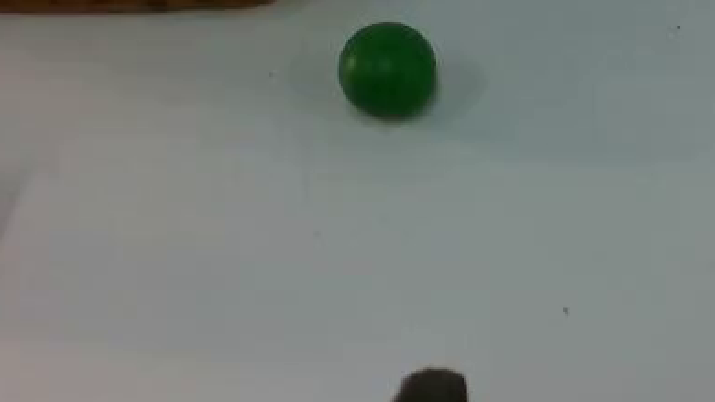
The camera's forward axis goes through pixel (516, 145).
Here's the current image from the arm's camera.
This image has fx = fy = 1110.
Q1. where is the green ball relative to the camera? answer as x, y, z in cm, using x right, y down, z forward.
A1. (-5.8, -3.8, 49.6)

